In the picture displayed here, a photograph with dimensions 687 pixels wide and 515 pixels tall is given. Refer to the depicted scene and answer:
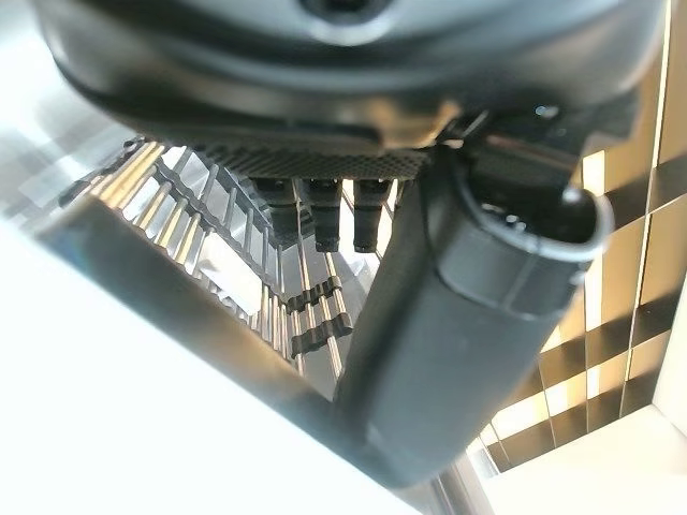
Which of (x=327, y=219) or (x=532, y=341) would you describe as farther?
(x=327, y=219)

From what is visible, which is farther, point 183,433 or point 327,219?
point 327,219

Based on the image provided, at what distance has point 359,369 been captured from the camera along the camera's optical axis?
0.075 m

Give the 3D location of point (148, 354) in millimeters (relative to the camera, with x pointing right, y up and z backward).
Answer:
(-46, -19, -72)

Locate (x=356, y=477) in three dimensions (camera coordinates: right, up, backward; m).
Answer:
(0.000, -0.052, -0.081)

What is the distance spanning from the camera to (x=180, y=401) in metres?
0.076

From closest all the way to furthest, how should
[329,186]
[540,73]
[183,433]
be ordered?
1. [540,73]
2. [183,433]
3. [329,186]

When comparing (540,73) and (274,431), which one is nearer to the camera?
(540,73)

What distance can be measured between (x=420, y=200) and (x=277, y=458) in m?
0.070

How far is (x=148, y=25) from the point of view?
43 millimetres

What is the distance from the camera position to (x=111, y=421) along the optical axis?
6.2cm

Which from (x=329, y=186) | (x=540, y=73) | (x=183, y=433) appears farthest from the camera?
(x=329, y=186)

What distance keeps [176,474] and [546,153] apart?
91mm

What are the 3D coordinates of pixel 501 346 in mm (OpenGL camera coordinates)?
(27, -14, -61)

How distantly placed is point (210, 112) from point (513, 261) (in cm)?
5.5

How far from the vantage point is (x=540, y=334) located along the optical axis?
0.062 m

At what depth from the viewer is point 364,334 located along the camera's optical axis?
75 mm

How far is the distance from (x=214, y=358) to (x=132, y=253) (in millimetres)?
32

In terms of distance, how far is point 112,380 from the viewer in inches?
2.58

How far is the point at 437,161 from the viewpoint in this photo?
2.40 inches

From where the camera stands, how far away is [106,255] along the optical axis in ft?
0.234

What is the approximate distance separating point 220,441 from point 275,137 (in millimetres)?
70
